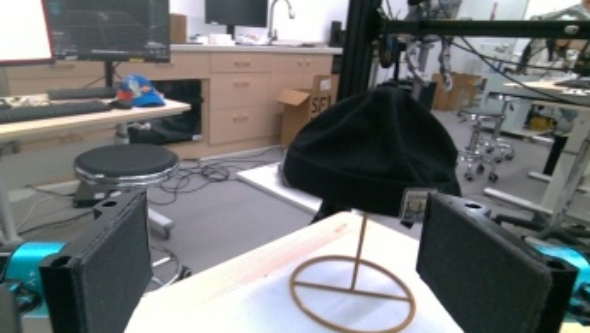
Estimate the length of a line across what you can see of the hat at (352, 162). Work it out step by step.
Physical span ≈ 18.3 cm
Edges: (289, 184), (447, 132)
Span in pixels = sqrt((447 - 289)^2 + (184 - 132)^2) = 166 px
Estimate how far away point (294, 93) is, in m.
3.01
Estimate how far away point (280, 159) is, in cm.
300.1
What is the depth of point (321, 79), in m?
2.92
